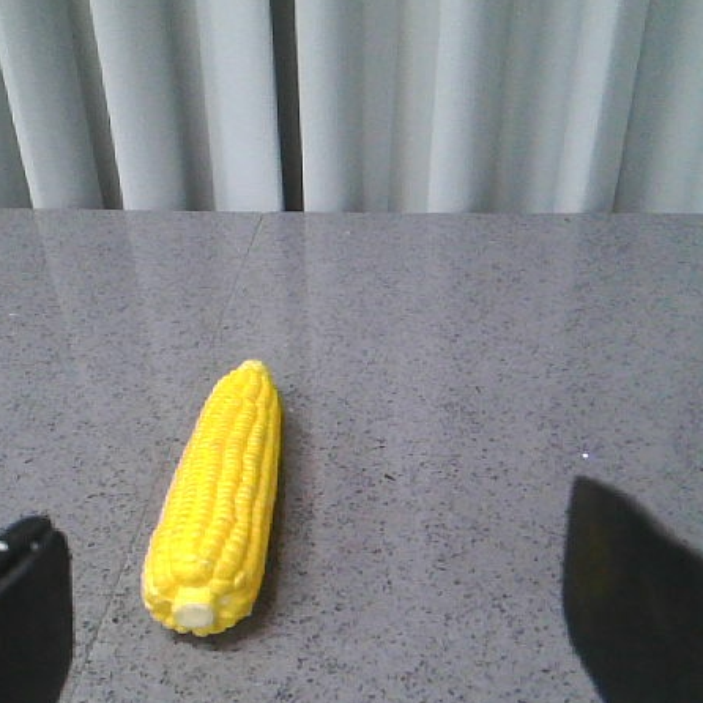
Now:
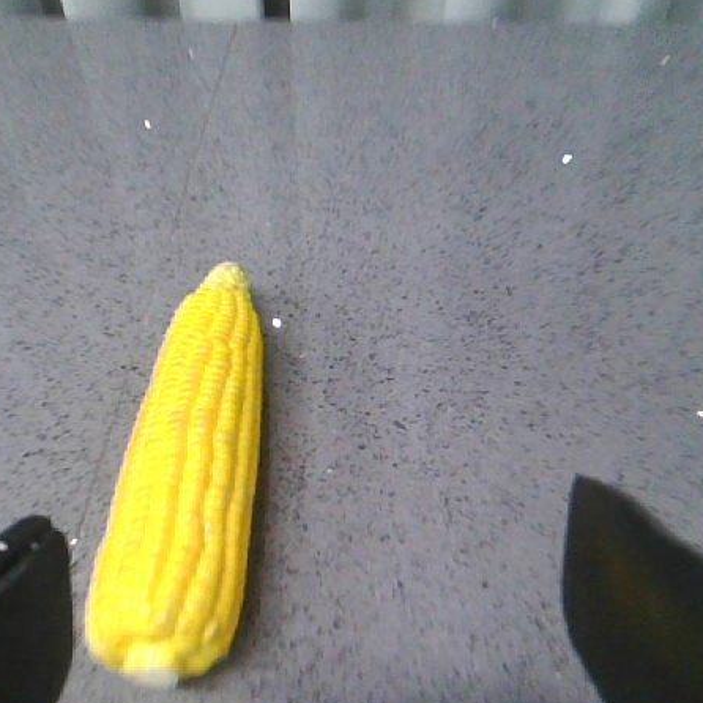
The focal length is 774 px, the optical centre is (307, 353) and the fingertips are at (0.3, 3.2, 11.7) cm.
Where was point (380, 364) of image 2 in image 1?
[374, 437]
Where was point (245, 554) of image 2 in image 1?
[266, 538]
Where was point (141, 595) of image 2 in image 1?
[188, 546]
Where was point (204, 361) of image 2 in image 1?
[236, 410]
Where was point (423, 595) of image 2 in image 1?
[407, 589]
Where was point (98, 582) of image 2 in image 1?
[154, 546]
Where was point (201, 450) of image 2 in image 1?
[234, 462]
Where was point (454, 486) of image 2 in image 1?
[433, 517]
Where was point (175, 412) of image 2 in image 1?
[214, 439]
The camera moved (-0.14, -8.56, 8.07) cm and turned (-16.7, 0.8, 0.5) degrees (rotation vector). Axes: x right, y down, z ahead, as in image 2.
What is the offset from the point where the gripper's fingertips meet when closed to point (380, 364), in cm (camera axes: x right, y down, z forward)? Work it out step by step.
In image 1: (374, 437)
Lens distortion: small
Corrected for the turn = (374, 437) rotated by (16.7, -0.8, -0.5) degrees = (363, 209)
Disparity in y = 209 − 364 = -155 px
Pixels from centre = 209 − 353 = -144 px
Depth = (focal length × move down − pixels from centre × move ahead) ÷ disparity = (774 × (-8.56) − (-144) × 8.07) ÷ (-155) = (-6625.44 − (-1162.08)) ÷ (-155) = -5463.36 ÷ (-155) = 35.2 cm
Right of the camera = (x − centre x) × depth ÷ focal length = (380 − 307) × 35.2 ÷ 774 = 3.3 cm
Down from the camera = (y − centre y) × depth ÷ focal length = (364 − 353) × 35.2 ÷ 774 = 0.5 cm
Offset = (right, down, depth) − fingertips = (3.3, 0.5, 35.2) − (0.3, 3.2, 11.7) = (3.0, -2.7, 23.5) cm
Would the fingertips close on that exact spot? no
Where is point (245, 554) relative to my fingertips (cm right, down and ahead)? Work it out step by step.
In image 1: (266, 538)
Lens distortion: small
Corrected for the turn = (266, 538) rotated by (16.7, -0.8, -0.5) degrees = (257, 309)
Disparity in y = 309 − 554 = -245 px
Pixels from centre = 309 − 353 = -44 px
Depth = (focal length × move down − pixels from centre × move ahead) ÷ disparity = (774 × (-8.56) − (-44) × 8.07) ÷ (-245) = (-6625.44 − (-355.08)) ÷ (-245) = -6270.36 ÷ (-245) = 25.6 cm
Right of the camera = (x − centre x) × depth ÷ focal length = (245 − 307) × 25.6 ÷ 774 = -2.1 cm
Down from the camera = (y − centre y) × depth ÷ focal length = (554 − 353) × 25.6 ÷ 774 = 6.6 cm
Offset = (right, down, depth) − fingertips = (-2.1, 6.6, 25.6) − (0.3, 3.2, 11.7) = (-2.4, 3.4, 13.9) cm
Would the fingertips close on that exact spot? no
